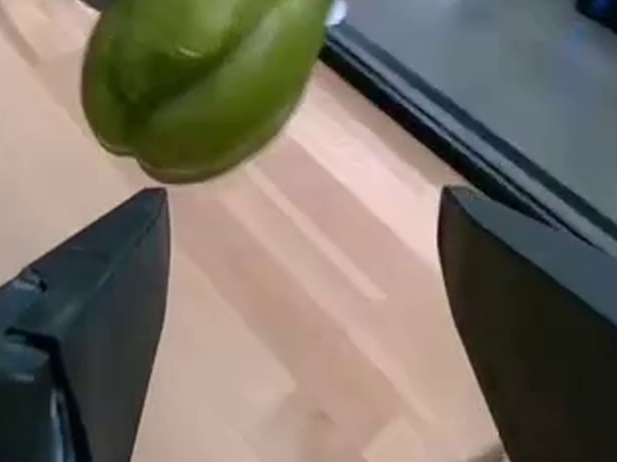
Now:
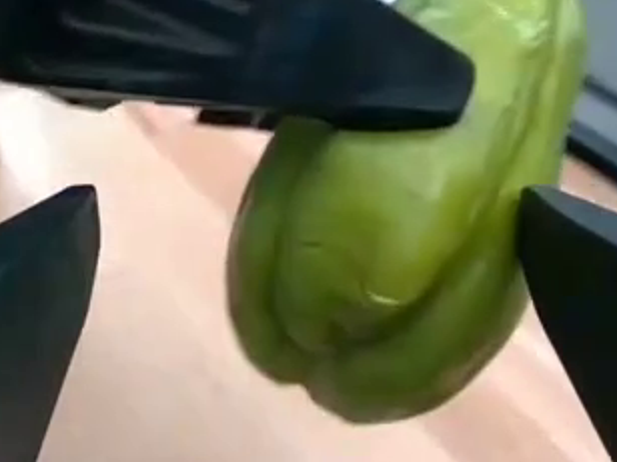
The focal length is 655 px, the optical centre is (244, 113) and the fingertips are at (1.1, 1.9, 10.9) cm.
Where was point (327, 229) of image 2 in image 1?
[157, 8]
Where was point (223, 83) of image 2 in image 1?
out of view
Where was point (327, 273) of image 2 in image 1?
[153, 37]
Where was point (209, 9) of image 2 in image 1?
out of view
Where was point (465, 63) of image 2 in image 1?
out of view
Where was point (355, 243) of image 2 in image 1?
[174, 16]
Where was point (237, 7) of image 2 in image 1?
out of view
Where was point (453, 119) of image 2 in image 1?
out of view
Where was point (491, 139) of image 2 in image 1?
out of view
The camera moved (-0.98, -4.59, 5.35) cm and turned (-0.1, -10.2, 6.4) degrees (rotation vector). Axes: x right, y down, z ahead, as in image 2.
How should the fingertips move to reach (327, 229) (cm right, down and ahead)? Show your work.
Match in image 1: (157, 8)
Lens distortion: small
Corrected for the turn = (157, 8) rotated by (0.1, 10.2, -6.4) degrees = (263, 12)
Disparity in y = 12 - 229 = -217 px
Pixels from centre = 12 - 113 = -101 px
Depth = (focal length * move down - pixels from centre * move ahead) / disparity = (655 * (-4.59) - (-101) * 5.35) / (-217) = (-3006.45 - (-540.35)) / (-217) = -2466.1 / (-217) = 11.4 cm
Right of the camera = (x - centre x) * depth / focal length = (327 - 244) * 11.4 / 655 = 1.4 cm
Down from the camera = (y - centre y) * depth / focal length = (229 - 113) * 11.4 / 655 = 2.0 cm
Offset = (right, down, depth) - fingertips = (1.4, 2.0, 11.4) - (1.1, 1.9, 10.9) = (0.3, 0.1, 0.5) cm
Between the fingers? yes
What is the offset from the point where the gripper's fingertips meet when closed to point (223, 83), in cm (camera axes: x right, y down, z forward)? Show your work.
Match in image 1: out of view, so can't triangulate
Depth by eye ~ 10.9 cm
Right of the camera = (x - centre x) * depth / focal length = (223 - 244) * 10.9 / 655 = -0.3 cm
Down from the camera = (y - centre y) * depth / focal length = (83 - 113) * 10.9 / 655 = -0.5 cm
Offset = (right, down, depth) - fingertips = (-0.3, -0.5, 10.9) - (1.1, 1.9, 10.9) = (-1.4, -2.4, 0.0) cm
Between the fingers? no
